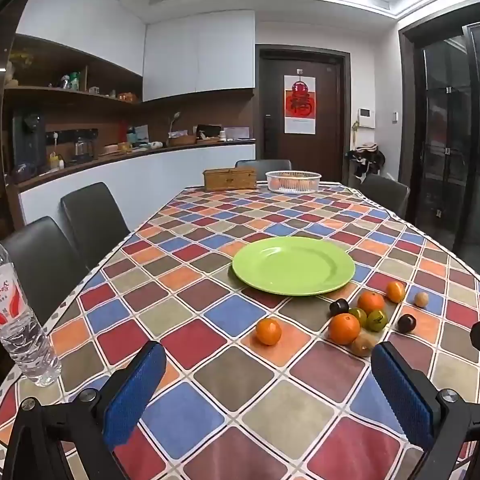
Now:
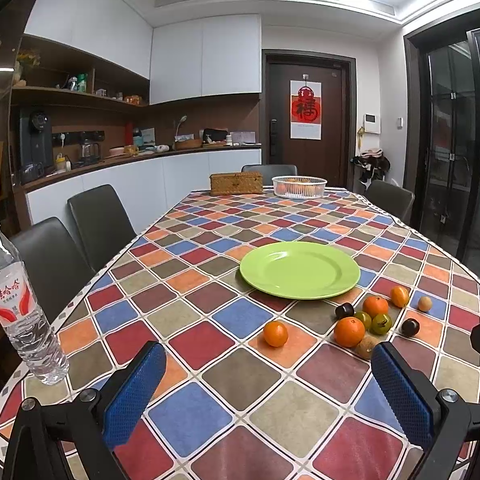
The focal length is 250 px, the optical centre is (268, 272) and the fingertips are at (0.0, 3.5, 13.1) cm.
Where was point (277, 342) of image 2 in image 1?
[270, 340]
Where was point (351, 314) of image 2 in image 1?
[346, 310]
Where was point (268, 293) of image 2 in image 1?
[261, 289]
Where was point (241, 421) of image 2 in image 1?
[233, 422]
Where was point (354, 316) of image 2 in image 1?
[349, 312]
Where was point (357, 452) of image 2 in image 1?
[353, 453]
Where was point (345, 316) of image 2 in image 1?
[340, 312]
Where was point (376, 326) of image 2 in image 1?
[372, 322]
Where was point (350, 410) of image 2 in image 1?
[345, 410]
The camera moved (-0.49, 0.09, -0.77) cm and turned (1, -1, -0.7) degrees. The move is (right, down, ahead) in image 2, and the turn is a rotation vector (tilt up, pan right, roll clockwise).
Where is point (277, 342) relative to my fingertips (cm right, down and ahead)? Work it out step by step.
In image 1: (270, 340)
Lens distortion: small
Without the rotation = (270, 340) rotated by (-1, 1, 0.7) degrees = (274, 345)
Parallax in x = 274 − 277 = -3 px, too small to triangulate
Estimated depth ≈ 29.4 cm
Right of the camera ≈ 1.1 cm
Down from the camera ≈ 8.5 cm
From the fingertips = (right, down, depth) − fingertips = (1.1, 8.5, 29.4) − (0.0, 3.5, 13.1) = (1.1, 5.0, 16.3) cm
Between the fingers? no
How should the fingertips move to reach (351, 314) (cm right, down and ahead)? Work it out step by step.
In image 1: (346, 310)
Lens distortion: small
Without the rotation = (346, 310) rotated by (-1, 1, 0.7) degrees = (351, 316)
Parallax in y = 316 − 314 = 2 px, too small to triangulate
Estimated depth ≈ 33.7 cm
Right of the camera ≈ 11.8 cm
Down from the camera ≈ 5.9 cm
From the fingertips = (right, down, depth) − fingertips = (11.8, 5.9, 33.7) − (0.0, 3.5, 13.1) = (11.8, 2.4, 20.6) cm
Between the fingers? no
